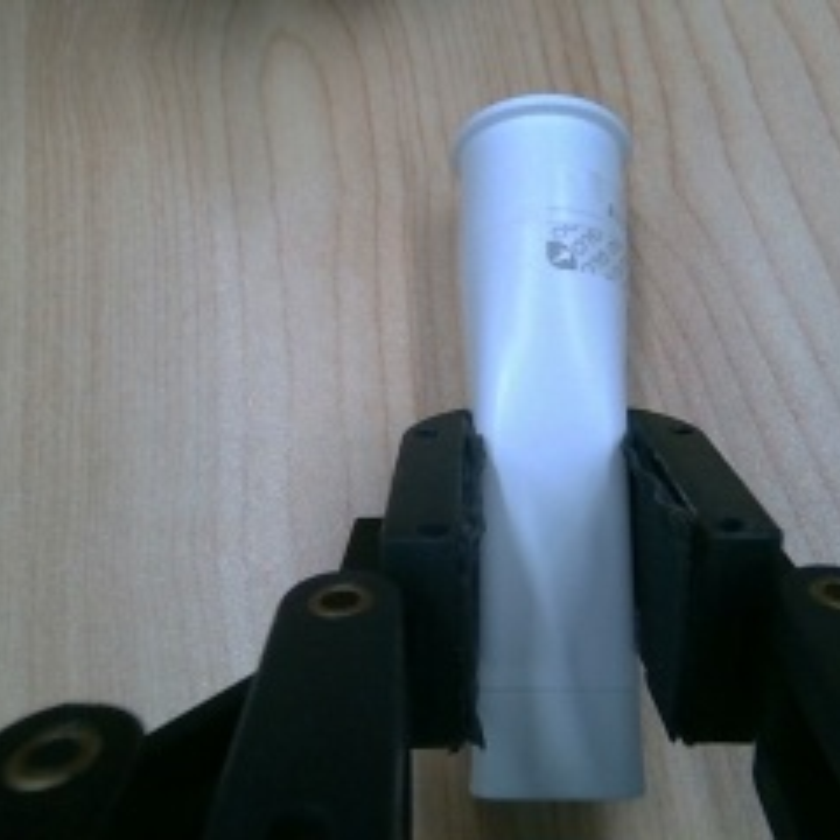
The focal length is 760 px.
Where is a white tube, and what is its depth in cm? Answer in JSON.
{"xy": [544, 145], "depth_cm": 8.5}
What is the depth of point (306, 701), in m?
0.05
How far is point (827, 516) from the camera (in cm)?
11.2
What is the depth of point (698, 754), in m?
0.10
